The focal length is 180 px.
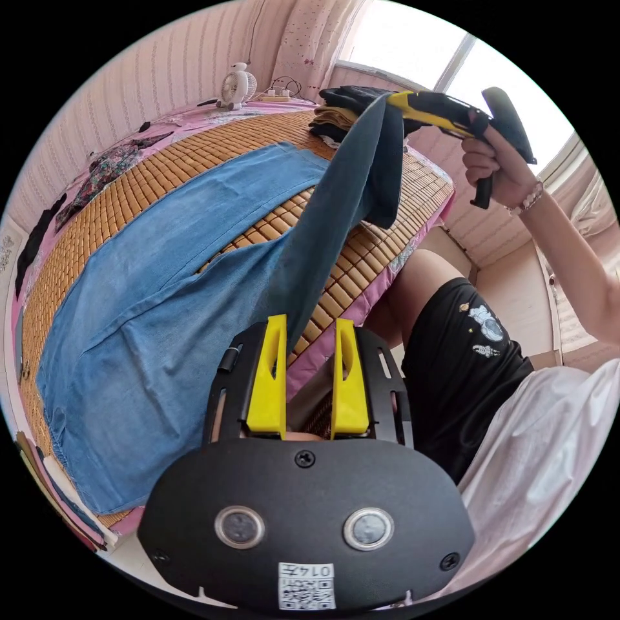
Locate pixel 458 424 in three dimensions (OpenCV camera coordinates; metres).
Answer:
(0.210, 0.156, 0.182)

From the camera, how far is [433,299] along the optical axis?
301 mm

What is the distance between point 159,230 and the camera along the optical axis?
0.262 metres

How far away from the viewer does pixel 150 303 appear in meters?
0.219

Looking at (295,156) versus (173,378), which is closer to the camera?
(173,378)

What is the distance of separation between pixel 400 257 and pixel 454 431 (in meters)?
0.345

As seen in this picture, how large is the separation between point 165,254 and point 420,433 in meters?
0.541

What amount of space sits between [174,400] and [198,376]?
2.12 inches

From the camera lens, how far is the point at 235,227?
287 millimetres

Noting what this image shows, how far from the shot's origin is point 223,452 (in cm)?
4.5

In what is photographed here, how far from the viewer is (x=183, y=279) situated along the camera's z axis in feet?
0.791

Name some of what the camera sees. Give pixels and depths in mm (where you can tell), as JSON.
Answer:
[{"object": "blue jeans", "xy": [161, 278], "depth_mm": 236}, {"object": "bamboo mat", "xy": [194, 161]}]

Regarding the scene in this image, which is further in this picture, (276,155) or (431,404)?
(276,155)

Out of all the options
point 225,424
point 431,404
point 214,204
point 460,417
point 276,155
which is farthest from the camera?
point 276,155

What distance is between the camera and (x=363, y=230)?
341 millimetres

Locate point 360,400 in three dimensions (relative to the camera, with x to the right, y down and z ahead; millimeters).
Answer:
(20, 36, 70)

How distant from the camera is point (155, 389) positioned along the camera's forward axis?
0.614 ft

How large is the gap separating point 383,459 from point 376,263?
1.084 ft
